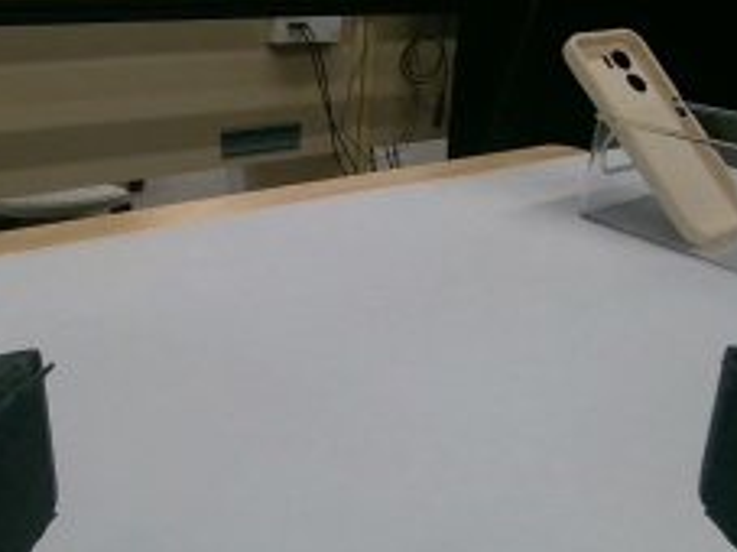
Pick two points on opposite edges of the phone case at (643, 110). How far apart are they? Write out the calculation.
Real size ≈ 17.7 cm
Edges: (590, 33), (731, 239)
Size in pixels = √((731 - 590)² + (239 - 33)²) = 250 px
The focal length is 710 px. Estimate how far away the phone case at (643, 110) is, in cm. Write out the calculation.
Distance from the camera = focal length × real size / size in pixels = 710 × 17.7 / 250 = 50.3 cm
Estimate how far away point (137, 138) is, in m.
1.518
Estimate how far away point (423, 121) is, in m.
1.868
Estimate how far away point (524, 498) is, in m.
0.246
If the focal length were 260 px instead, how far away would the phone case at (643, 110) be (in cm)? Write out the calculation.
Distance from the camera = focal length × real size / size in pixels = 260 × 17.7 / 250 = 18.4 cm
